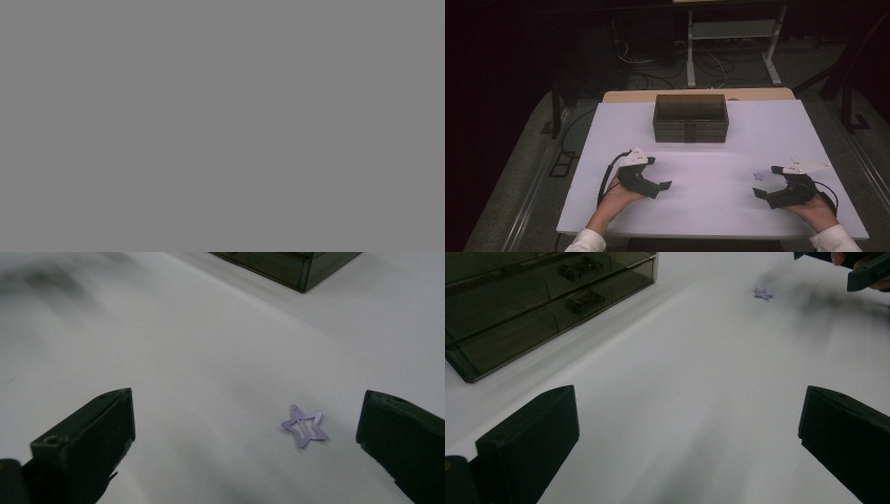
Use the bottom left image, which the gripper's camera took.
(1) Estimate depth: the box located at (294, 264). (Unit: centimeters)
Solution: In this image, the depth of the box located at (294, 264) is roughly 22.8cm.
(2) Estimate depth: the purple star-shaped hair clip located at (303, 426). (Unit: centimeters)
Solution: Relative to the camera, the purple star-shaped hair clip located at (303, 426) sits at a depth of 15.0cm.
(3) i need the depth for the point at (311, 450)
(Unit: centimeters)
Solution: The range from the camera to the point at (311, 450) is 14.0cm.
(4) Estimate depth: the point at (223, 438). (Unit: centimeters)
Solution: The point at (223, 438) is at a depth of 15.0cm.
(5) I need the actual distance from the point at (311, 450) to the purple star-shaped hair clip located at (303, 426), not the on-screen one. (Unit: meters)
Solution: From the point at (311, 450) to the purple star-shaped hair clip located at (303, 426) it is 0.016m.
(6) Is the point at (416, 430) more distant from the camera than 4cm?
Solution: yes
